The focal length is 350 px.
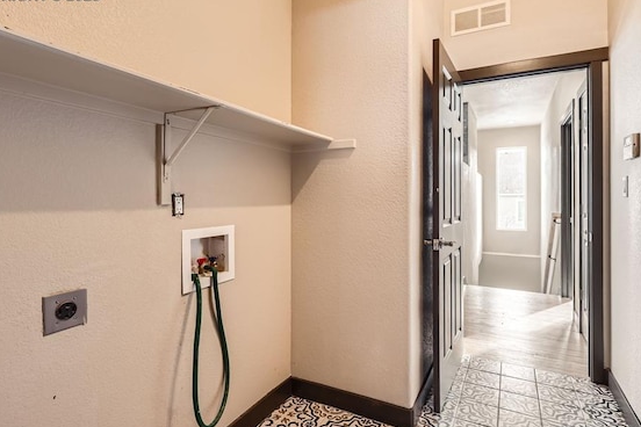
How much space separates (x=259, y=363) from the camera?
1.94m

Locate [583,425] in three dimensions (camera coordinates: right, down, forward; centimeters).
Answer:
(143, 115, 189)

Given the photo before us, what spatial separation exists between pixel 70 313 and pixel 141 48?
0.94m

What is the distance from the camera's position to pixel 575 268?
11.7 ft

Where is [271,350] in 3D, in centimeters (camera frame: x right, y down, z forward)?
(-28, 78, 203)

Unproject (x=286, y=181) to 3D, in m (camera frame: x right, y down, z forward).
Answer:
(-0.21, -0.19, 2.13)

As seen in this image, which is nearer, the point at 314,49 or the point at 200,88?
the point at 200,88

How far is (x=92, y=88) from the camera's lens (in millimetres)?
1083

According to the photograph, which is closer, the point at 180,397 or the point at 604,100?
the point at 180,397

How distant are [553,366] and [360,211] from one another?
6.52 ft

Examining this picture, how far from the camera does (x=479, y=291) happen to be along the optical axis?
4723mm

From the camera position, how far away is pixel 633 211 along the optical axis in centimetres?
180

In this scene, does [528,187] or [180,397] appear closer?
[180,397]

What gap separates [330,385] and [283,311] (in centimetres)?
51

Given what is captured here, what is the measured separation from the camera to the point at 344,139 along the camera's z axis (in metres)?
2.00

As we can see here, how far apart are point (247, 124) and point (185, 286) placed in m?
0.75

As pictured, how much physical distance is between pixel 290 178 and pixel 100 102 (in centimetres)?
114

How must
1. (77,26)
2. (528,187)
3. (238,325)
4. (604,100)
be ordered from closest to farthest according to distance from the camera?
(77,26) < (238,325) < (604,100) < (528,187)

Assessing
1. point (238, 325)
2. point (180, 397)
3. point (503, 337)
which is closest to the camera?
point (180, 397)

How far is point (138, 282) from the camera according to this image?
52.2 inches

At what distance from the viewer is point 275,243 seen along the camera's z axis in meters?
2.06

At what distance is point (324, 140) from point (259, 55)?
58cm

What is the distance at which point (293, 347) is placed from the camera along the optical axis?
7.21 ft
